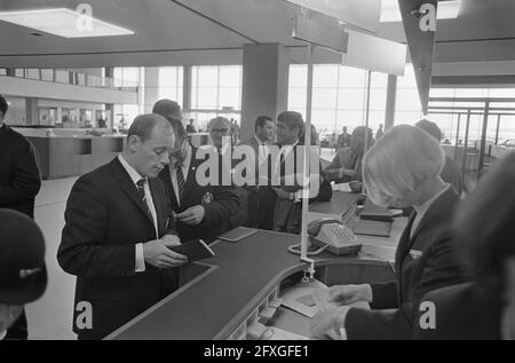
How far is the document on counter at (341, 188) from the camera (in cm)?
491.4
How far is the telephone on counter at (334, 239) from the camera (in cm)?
216.0
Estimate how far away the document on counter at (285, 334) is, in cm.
154.1
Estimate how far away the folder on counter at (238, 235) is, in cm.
250.2
